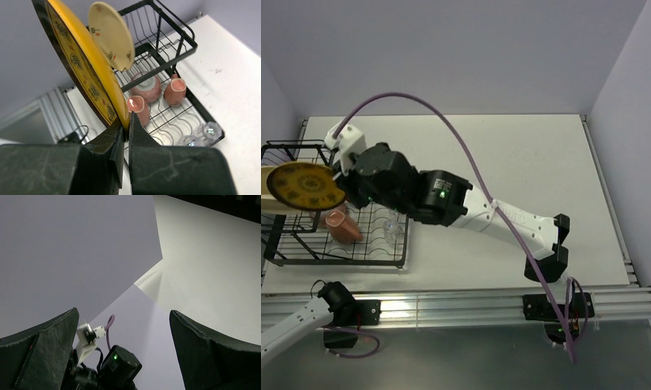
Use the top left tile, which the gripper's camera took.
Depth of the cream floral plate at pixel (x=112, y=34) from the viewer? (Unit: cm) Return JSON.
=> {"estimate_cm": 35}
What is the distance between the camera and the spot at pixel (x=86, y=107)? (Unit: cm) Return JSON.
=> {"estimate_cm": 59}
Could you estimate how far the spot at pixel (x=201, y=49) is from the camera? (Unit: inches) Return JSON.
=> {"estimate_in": 25}
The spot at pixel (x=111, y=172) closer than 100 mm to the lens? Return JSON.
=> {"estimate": true}
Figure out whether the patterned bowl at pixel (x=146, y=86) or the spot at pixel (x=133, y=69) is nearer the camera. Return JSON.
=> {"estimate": "patterned bowl at pixel (x=146, y=86)"}
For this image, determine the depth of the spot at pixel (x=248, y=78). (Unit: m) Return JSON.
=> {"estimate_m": 0.58}
